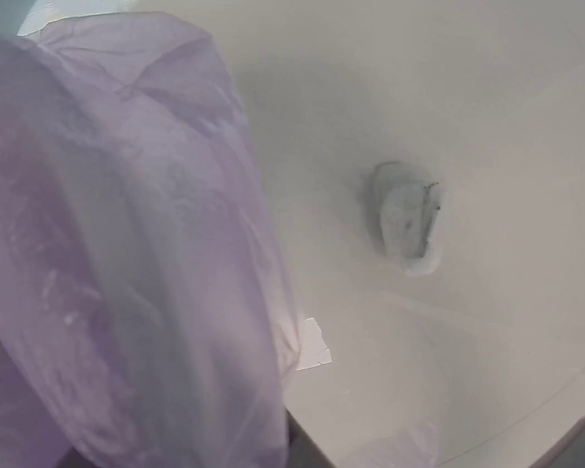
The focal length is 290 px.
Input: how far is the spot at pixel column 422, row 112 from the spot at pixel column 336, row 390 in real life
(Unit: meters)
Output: The spot at pixel column 336, row 390 and the spot at pixel column 422, row 112 sit about 0.311 meters from each other.
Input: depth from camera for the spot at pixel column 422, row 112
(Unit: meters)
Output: The range from the camera to the spot at pixel column 422, row 112 is 0.315 meters.
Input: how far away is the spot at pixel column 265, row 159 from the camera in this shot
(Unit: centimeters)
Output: The depth of the spot at pixel column 265, row 159 is 29.5 centimeters.
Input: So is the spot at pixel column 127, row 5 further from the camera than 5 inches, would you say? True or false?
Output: True.
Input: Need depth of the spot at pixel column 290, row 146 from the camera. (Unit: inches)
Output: From the lens, the spot at pixel column 290, row 146 is about 11.7 inches away.
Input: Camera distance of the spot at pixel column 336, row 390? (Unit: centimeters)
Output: The spot at pixel column 336, row 390 sits 29.5 centimeters from the camera.
